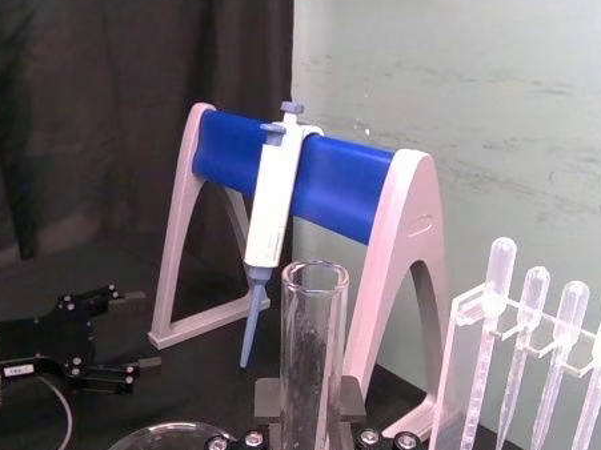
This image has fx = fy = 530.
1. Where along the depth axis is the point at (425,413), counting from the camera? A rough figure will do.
50 centimeters.
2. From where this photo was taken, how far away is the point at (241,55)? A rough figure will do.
87 centimeters.
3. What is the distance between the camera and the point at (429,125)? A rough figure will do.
81 centimeters.
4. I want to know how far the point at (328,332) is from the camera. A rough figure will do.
13 centimeters.
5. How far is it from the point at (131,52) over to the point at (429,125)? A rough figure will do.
47 centimeters.
